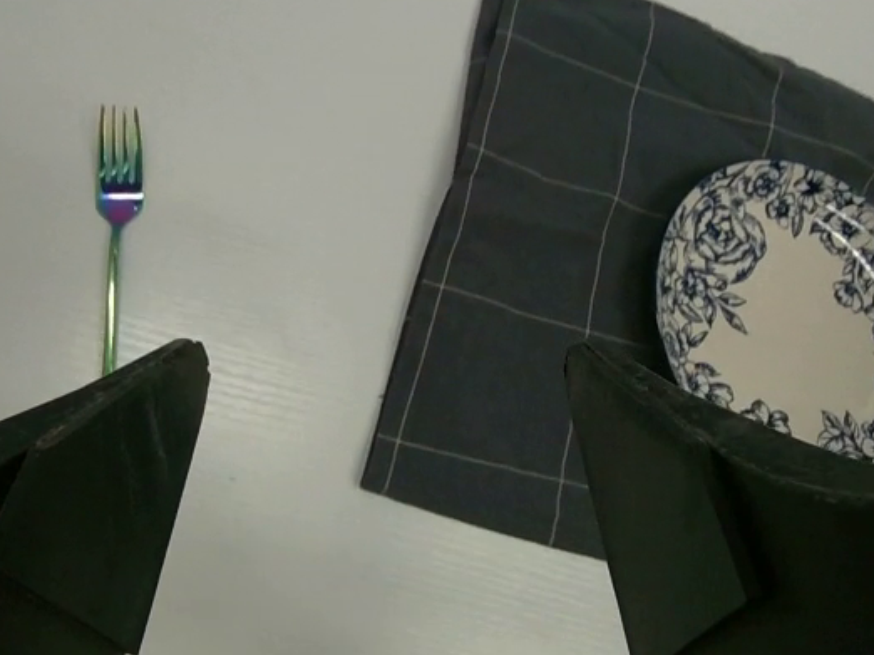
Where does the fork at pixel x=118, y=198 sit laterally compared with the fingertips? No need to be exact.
148 mm to the left.
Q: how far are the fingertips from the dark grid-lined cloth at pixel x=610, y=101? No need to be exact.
340 mm.
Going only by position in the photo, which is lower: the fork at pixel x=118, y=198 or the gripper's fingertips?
The gripper's fingertips.
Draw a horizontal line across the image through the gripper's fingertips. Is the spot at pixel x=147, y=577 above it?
No.
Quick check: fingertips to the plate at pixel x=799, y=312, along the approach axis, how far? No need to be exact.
167 mm.
